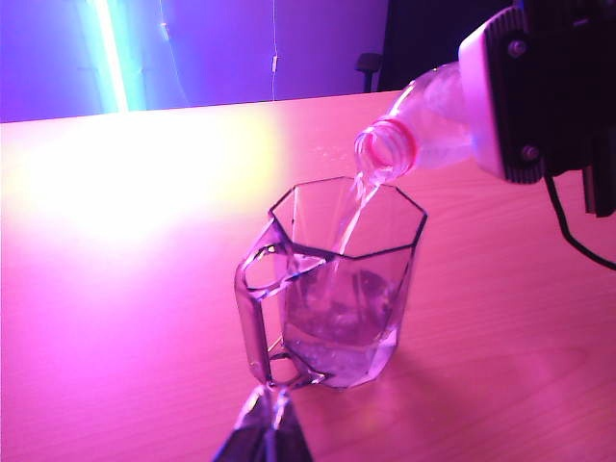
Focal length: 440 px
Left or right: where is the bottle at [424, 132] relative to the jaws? right
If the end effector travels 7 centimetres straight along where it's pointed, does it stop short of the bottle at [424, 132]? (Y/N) Y.
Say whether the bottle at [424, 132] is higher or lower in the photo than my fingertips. Higher.
